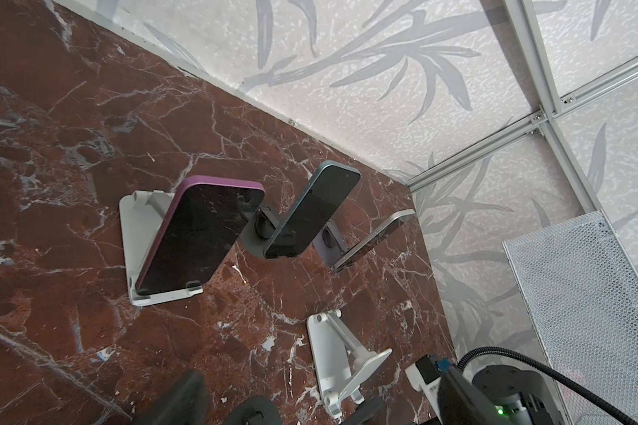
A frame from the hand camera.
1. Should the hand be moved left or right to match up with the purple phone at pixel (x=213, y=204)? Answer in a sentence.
I'm going with left.
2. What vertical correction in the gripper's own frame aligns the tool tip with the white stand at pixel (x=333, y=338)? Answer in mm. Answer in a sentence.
It's 262 mm down.
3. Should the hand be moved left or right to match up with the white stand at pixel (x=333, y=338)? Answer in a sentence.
I'm going with right.
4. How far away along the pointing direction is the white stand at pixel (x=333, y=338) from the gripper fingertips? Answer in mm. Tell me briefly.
Roughly 259 mm ahead of the tips.
